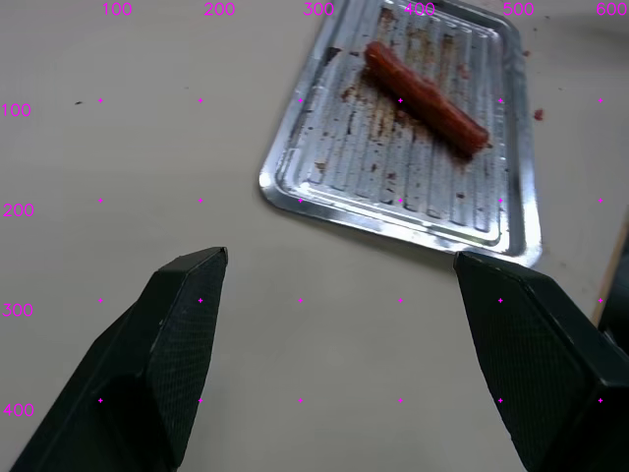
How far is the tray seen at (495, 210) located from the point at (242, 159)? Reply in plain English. The real-world distance between the tray seen at (495, 210) and the point at (242, 159) is approximately 13.7 centimeters.
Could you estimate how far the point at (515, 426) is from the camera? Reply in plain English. The point at (515, 426) is at a depth of 6.9 centimeters.
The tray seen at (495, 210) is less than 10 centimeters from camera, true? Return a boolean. False
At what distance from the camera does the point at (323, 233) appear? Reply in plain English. The camera is separated from the point at (323, 233) by 17.9 centimeters.
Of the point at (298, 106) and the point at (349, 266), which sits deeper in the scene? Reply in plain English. Of the point at (298, 106) and the point at (349, 266), the camera is farther from the point at (298, 106).
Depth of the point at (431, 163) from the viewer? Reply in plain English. The point at (431, 163) is at a depth of 21.5 centimeters.
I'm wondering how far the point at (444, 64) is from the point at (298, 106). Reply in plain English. The segment joining the point at (298, 106) and the point at (444, 64) has a length of 12.0 centimeters.
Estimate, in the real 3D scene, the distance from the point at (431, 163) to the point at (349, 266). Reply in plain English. The actual distance between the point at (431, 163) and the point at (349, 266) is close to 8.5 centimeters.
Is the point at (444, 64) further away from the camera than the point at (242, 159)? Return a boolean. True
